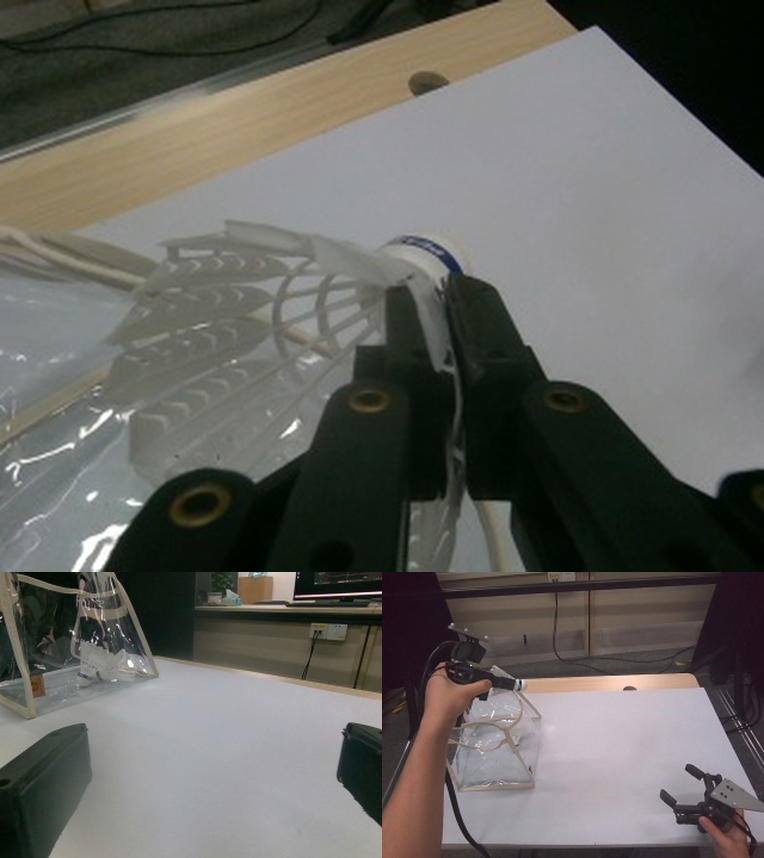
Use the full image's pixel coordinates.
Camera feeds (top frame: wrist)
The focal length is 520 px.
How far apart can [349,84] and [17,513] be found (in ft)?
1.477

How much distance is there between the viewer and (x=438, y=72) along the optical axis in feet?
1.866

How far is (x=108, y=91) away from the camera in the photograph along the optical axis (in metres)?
1.238

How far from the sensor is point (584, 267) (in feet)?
1.517

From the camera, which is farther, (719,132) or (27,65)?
(27,65)

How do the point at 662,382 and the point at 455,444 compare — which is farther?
the point at 662,382

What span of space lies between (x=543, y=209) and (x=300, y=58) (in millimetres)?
1132

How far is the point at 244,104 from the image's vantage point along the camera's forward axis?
49.5cm

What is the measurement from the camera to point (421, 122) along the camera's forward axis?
1.642ft

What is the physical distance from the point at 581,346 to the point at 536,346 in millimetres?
41

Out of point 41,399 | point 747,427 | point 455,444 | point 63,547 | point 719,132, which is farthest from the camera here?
point 719,132

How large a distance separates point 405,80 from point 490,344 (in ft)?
1.717

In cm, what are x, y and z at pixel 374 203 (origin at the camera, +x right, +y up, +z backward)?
(-0.7, 7.1, -44.8)

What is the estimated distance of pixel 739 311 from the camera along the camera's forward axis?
474mm

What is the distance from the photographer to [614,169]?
52.4cm

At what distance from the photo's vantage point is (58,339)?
351 mm

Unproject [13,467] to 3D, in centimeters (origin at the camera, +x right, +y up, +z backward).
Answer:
(-22.4, -11.1, -31.4)
